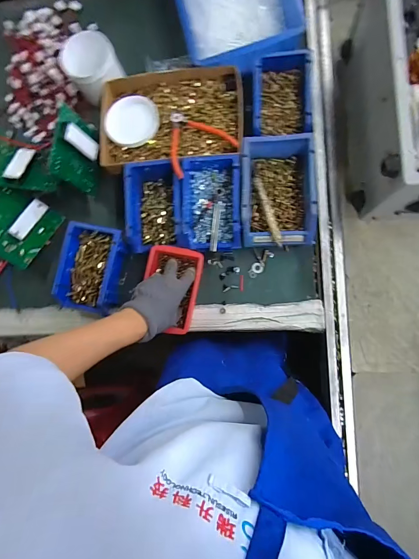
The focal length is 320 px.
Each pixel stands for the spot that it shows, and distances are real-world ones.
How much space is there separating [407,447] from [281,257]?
1.316ft

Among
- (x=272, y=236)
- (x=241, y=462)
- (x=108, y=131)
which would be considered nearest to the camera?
(x=241, y=462)

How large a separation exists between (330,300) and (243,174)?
28.5cm

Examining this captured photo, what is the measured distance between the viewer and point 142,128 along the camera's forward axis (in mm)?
600

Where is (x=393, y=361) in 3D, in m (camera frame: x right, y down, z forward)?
(0.335, 0.148, 0.575)

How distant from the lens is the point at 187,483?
20.0cm

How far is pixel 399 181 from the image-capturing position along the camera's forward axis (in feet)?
1.464

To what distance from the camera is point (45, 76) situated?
0.682 metres

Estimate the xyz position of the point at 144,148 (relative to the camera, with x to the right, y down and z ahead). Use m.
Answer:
(-0.125, -0.252, 0.606)

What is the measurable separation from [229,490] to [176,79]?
654mm

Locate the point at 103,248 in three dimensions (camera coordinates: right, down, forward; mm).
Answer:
(-202, -58, 602)

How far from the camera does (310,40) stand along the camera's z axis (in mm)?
648

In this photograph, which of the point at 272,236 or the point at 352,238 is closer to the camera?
the point at 272,236

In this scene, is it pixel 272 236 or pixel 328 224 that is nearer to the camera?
pixel 272 236

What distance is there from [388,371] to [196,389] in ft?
1.254

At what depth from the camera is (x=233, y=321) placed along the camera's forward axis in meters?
0.589

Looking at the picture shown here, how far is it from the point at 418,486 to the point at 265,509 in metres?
0.524

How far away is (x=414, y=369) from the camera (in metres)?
0.572

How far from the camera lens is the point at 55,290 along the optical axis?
1.889ft

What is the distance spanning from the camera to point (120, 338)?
443 mm

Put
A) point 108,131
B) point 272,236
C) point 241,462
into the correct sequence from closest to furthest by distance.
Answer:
point 241,462 → point 272,236 → point 108,131

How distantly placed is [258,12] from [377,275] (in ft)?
1.831
